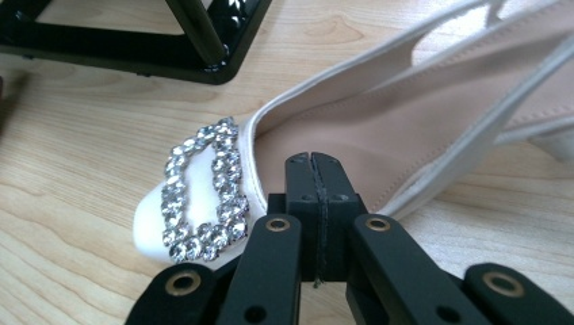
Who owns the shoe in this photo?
The photo doesn't show who owns the shoe.

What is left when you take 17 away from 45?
Taking 17 away from 45 leaves 28.

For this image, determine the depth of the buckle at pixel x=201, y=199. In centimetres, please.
About 11.5 cm.

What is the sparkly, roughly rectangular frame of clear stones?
A jewelled buckle

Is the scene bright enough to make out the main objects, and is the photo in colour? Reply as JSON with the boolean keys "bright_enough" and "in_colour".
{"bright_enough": true, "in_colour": true}

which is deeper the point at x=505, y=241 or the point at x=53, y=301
The point at x=53, y=301.

